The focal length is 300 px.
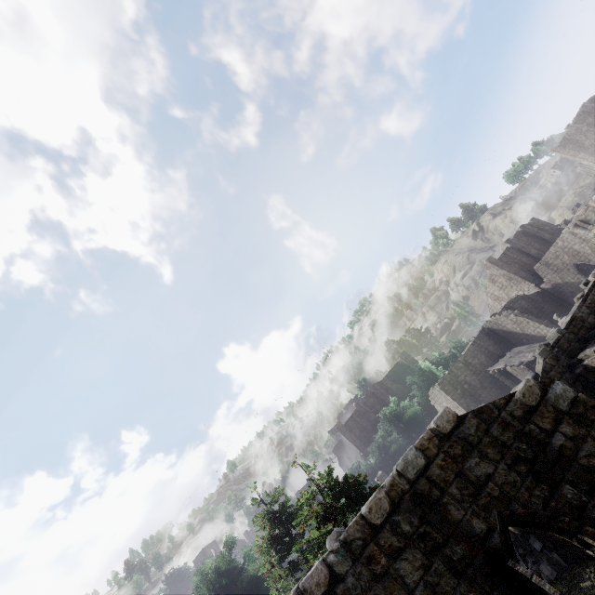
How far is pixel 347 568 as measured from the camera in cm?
569

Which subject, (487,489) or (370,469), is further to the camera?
(370,469)

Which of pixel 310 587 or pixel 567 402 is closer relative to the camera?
pixel 310 587

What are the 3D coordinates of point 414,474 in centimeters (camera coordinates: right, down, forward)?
(247, 375, 630)

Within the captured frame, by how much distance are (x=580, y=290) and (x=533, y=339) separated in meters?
9.63

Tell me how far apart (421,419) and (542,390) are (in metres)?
40.2

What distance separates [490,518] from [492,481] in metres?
0.66

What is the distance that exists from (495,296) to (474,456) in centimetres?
4489

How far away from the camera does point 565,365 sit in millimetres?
12930

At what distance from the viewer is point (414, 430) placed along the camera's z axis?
42.5m

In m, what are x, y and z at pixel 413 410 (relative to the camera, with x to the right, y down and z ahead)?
(16.63, 16.23, 42.75)

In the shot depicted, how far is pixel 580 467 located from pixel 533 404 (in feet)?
4.25

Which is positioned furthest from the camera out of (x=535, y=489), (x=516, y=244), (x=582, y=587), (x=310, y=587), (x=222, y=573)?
(x=516, y=244)

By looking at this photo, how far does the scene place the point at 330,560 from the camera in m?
5.79

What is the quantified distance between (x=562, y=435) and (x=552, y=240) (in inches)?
1900

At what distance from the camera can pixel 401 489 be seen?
6234 mm

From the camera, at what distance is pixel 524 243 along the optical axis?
140 feet

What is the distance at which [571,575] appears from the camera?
12109mm

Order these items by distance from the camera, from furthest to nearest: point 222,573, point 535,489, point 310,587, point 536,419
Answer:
point 222,573 → point 536,419 → point 535,489 → point 310,587

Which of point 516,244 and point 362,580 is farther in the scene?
point 516,244

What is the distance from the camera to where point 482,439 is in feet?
21.4

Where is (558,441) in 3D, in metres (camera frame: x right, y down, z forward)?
(5.54, 3.05, 6.32)

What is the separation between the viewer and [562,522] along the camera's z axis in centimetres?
563
